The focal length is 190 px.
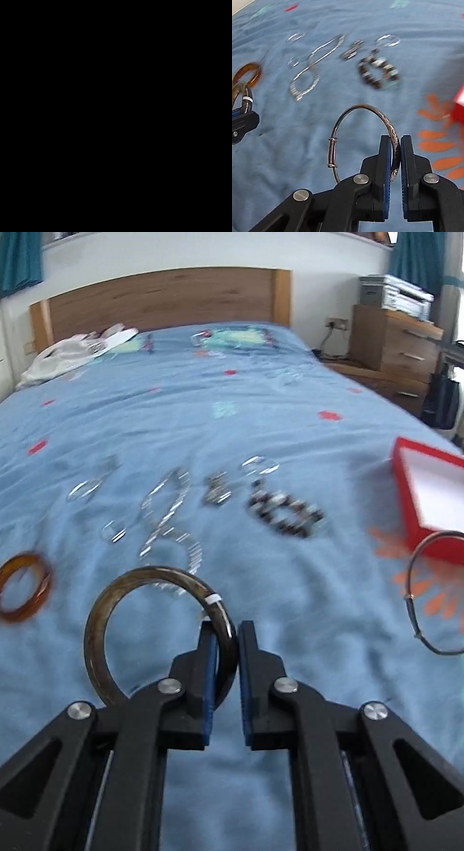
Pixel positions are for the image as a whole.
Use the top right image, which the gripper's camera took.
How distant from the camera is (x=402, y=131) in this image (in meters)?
0.23

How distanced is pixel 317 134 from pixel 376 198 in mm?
188

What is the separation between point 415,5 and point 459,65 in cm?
28.6

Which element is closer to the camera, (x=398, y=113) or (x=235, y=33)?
(x=398, y=113)

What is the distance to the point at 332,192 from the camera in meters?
0.07

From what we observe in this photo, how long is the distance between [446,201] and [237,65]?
0.48 metres

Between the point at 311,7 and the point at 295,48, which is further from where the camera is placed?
the point at 311,7

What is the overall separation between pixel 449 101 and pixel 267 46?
1.357 ft

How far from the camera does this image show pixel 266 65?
1.227 ft

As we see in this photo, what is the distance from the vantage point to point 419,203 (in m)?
0.07

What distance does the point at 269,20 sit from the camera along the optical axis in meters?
0.51

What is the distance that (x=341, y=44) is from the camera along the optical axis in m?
0.36

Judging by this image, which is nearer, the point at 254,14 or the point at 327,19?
the point at 327,19

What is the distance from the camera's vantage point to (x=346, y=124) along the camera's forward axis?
24.9 centimetres

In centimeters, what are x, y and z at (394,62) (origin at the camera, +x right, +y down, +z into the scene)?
(7.5, -8.8, 30.4)

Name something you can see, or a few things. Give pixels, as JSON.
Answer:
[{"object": "thin silver bangle", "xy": [357, 111]}]

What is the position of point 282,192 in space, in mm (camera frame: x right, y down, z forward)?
(-86, 94, 218)

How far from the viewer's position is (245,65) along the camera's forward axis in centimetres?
38.2
